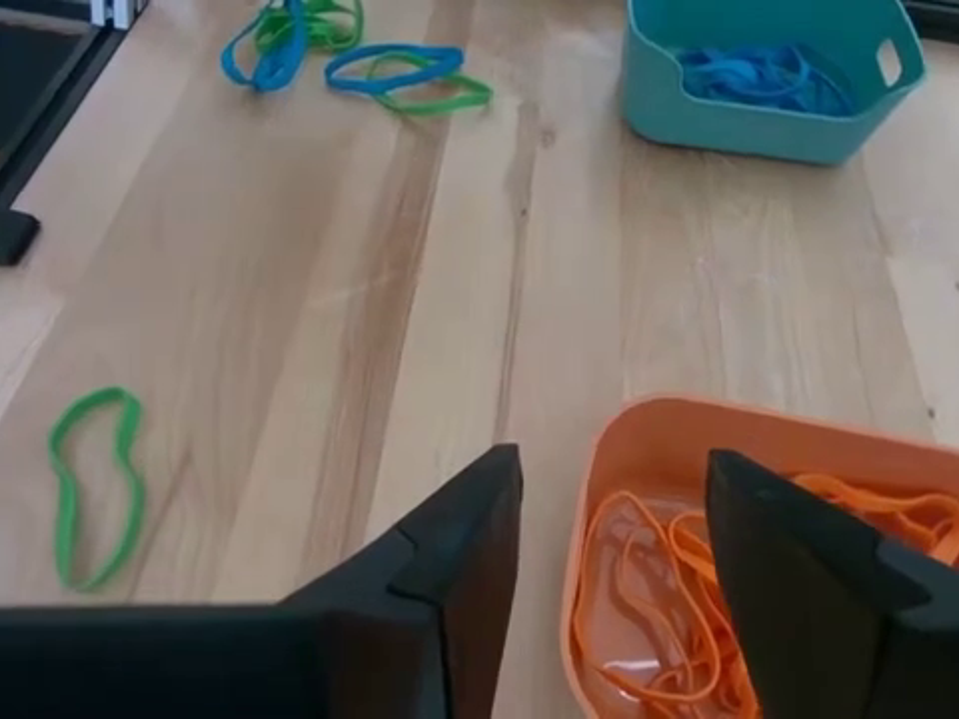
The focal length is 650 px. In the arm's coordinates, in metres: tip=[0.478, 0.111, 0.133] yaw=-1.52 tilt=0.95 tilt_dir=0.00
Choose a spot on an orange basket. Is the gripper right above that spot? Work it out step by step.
Orange basket: at (664, 432)
Spot straight below the gripper: (576, 595)
Offset right in the picture ≈ 0.031 m
Offset up in the picture ≈ 0.056 m
Picture right, in the arm's axes = (cos(yaw), sin(yaw)) = (cos(-1.52), sin(-1.52)) = (0.051, -0.999)
Picture up, in the arm's axes = (-sin(yaw), cos(yaw)) = (0.999, 0.051)
Move = offset right · picture right + offset up · picture up = 0.031 · (0.051, -0.999) + 0.056 · (0.999, 0.051) = (0.058, -0.028) m
Goal = tip + move = (0.478, 0.111) + (0.058, -0.028) = (0.536, 0.083) m
Distance to move = √(0.058² + (-0.028)²) = 0.064 m
Lined up (within 0.02 m)? 0.064 ≥ 0.02, so no
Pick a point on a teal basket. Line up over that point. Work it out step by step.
Teal basket: at (846, 30)
Spot straight below the gripper: (576, 595)
Offset right in the picture ≈ 0.165 m
Offset up in the picture ≈ 0.325 m
Picture right, in the arm's axes = (cos(yaw), sin(yaw)) = (cos(-1.52), sin(-1.52)) = (0.051, -0.999)
Picture up, in the arm's axes = (-sin(yaw), cos(yaw)) = (0.999, 0.051)
Move = offset right · picture right + offset up · picture up = 0.165 · (0.051, -0.999) + 0.325 · (0.999, 0.051) = (0.333, -0.148) m
Goal = tip + move = (0.478, 0.111) + (0.333, -0.148) = (0.811, -0.037) m
Distance to move = √(0.333² + (-0.148)²) = 0.364 m
Lined up before moving (within 0.02 m)? 0.364 ≥ 0.02, so no
